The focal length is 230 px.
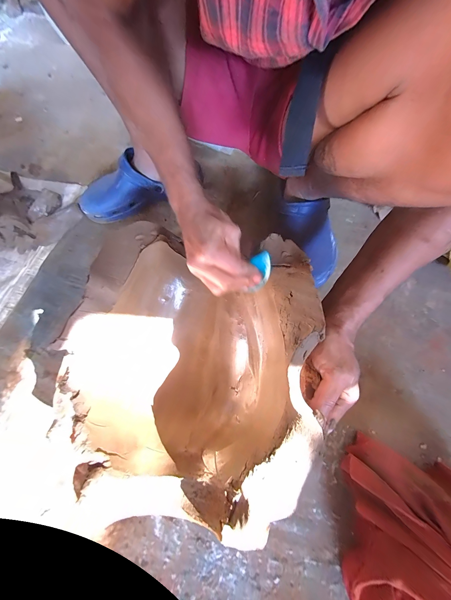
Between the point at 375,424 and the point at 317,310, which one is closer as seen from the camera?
the point at 317,310

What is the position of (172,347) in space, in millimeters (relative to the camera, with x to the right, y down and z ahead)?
(-88, 79, 383)

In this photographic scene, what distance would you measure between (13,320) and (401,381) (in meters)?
0.72

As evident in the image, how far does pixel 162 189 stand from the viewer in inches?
19.85

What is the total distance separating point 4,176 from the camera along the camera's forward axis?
62.7cm

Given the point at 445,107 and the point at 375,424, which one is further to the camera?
the point at 375,424

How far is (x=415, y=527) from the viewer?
260 millimetres

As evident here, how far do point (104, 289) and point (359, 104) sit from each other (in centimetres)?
31.2

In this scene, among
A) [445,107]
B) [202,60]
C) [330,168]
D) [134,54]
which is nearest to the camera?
[445,107]

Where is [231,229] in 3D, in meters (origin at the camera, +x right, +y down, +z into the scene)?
(0.008, -0.094, 0.306)

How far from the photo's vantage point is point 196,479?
0.26 metres

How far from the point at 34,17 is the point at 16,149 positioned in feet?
2.63

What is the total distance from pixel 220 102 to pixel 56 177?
0.49 meters

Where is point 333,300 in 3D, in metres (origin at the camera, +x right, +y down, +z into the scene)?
(0.133, 0.000, 0.283)

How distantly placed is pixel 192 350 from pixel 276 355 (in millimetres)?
153

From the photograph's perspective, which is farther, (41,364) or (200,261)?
(41,364)

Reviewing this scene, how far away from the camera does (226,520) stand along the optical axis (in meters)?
0.21

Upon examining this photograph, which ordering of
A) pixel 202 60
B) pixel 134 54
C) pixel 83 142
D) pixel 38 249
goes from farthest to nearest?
1. pixel 83 142
2. pixel 38 249
3. pixel 202 60
4. pixel 134 54

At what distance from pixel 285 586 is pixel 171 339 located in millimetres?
359

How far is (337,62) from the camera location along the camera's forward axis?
16.9cm

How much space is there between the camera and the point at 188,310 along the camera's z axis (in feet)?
1.31

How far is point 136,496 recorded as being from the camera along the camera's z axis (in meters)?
0.24

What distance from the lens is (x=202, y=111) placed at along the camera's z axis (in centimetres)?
39.6
